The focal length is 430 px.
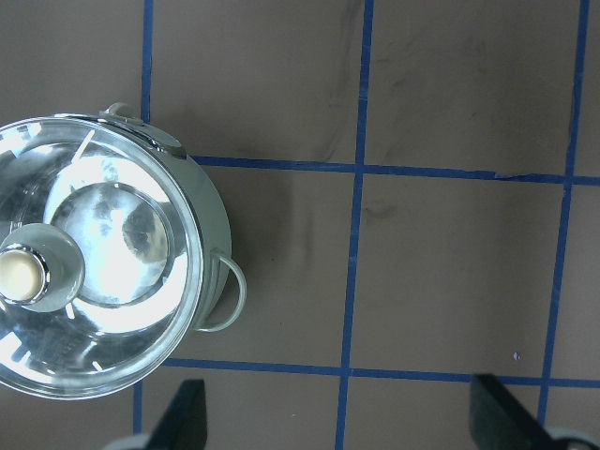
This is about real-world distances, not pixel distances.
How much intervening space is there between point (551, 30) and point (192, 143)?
1.341 feet

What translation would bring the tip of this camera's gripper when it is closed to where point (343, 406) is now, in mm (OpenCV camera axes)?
(34, 156, 348)

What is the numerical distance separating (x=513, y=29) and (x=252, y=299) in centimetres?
41.2

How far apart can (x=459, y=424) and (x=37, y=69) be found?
0.627 m

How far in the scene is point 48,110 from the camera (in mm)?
480

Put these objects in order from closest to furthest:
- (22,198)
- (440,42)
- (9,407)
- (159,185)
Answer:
(159,185) < (22,198) < (440,42) < (9,407)

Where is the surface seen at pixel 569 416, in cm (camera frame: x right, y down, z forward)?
(31.0, 22.9, 50.6)

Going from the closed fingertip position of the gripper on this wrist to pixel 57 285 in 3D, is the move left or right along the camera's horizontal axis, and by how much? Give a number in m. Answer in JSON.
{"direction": "left", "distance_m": 0.191}

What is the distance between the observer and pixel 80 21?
1.542 ft

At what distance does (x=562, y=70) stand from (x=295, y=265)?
36.2cm

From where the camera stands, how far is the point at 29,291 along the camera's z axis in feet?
0.987

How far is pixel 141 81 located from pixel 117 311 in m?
0.248

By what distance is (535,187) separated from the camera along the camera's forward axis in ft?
1.576

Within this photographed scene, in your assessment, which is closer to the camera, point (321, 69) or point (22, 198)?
point (22, 198)

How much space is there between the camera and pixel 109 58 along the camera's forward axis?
18.64 inches

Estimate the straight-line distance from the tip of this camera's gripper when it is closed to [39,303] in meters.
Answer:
0.260

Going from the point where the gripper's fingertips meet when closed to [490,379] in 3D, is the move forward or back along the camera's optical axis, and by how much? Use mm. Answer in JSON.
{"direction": "back", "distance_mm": 21}

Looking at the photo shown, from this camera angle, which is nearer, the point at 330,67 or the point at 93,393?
the point at 93,393

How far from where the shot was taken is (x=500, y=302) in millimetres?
494

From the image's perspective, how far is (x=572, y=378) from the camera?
1.644 ft

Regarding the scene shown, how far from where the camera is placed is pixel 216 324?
0.404 meters

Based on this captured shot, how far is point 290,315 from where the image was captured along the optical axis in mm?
498

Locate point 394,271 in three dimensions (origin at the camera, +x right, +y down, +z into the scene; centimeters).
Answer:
(10.0, 5.6, 49.2)

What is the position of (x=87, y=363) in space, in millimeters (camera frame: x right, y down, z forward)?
(-200, 129, 395)

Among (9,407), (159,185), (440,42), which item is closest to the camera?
(159,185)

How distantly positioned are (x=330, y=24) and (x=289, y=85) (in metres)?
0.078

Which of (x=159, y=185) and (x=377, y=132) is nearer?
(x=159, y=185)
